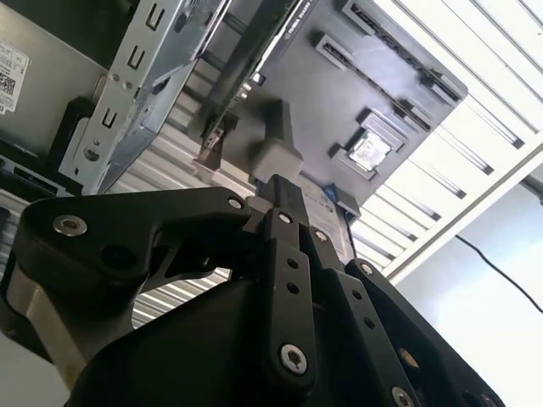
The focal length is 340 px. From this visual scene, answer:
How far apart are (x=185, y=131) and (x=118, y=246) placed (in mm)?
312

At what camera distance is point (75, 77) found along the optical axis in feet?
0.613

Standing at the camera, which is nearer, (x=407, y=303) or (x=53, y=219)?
(x=53, y=219)

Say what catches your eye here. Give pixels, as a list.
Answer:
- black cable [498,270]

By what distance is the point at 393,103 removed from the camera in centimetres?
33.6

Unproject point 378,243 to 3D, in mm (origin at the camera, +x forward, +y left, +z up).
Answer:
(445, -143, -54)

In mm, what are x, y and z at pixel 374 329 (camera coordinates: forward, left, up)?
(79, -25, -30)

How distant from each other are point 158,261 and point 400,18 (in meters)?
0.322

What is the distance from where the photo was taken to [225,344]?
0.067 meters

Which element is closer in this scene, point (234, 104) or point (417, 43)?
point (234, 104)

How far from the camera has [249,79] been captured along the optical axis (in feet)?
0.864

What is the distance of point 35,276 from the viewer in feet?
0.221

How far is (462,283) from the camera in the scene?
0.531 metres

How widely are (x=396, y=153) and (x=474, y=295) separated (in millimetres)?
338

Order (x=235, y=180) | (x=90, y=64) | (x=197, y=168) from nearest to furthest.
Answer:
(x=90, y=64), (x=197, y=168), (x=235, y=180)

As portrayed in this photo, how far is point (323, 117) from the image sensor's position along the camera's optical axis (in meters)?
0.348

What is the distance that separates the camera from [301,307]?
0.076 metres

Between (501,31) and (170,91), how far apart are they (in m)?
0.321
